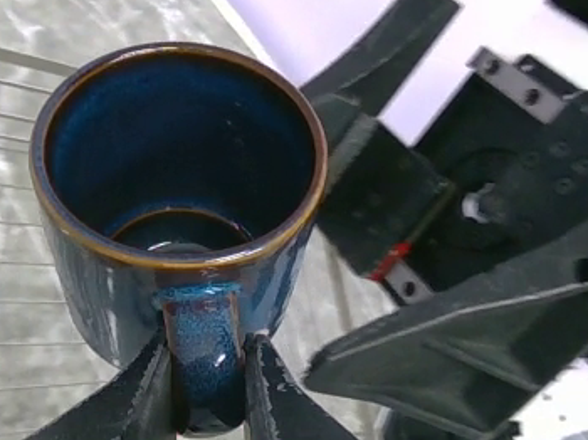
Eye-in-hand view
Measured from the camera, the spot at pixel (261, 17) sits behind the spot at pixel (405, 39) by 59 cm.
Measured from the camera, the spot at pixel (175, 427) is 13 cm away.
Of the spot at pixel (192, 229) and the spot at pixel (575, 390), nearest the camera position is the spot at pixel (192, 229).
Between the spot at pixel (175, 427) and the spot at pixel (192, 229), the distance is 8 cm.
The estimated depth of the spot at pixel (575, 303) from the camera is 19 cm.
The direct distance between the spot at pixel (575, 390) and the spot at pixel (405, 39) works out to 44 cm.
